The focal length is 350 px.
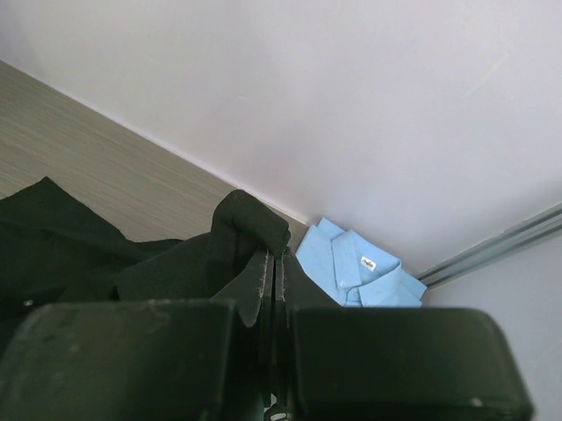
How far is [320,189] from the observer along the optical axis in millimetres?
668

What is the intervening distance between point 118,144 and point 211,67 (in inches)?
11.07

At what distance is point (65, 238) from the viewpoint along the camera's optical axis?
55.9cm

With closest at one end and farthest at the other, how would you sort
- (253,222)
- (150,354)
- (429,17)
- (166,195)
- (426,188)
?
(150,354) → (253,222) → (429,17) → (426,188) → (166,195)

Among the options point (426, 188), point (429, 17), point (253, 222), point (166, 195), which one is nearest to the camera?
point (253, 222)

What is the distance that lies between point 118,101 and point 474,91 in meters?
0.613

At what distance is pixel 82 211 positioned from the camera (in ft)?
1.957

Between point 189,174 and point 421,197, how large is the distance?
45.1 centimetres

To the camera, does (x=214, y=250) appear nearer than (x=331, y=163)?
Yes

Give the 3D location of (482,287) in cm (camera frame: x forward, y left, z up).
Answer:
(61.4, -36.1, -13.9)

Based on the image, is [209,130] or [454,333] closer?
[454,333]

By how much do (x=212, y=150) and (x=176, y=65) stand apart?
0.585 ft

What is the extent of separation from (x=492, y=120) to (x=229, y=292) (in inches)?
19.03

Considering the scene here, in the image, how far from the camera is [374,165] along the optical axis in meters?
0.576

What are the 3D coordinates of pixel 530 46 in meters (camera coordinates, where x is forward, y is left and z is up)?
(0.372, -0.271, 0.179)

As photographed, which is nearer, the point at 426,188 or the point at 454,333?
the point at 454,333

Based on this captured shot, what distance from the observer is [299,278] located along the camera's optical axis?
0.327 feet

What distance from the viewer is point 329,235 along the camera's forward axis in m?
0.695

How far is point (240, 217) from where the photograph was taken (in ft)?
0.459

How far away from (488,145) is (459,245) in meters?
0.244

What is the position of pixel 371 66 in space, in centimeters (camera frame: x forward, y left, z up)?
(45.0, -11.7, 18.9)

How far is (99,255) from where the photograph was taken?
56.4cm

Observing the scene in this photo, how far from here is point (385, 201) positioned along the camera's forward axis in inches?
24.95
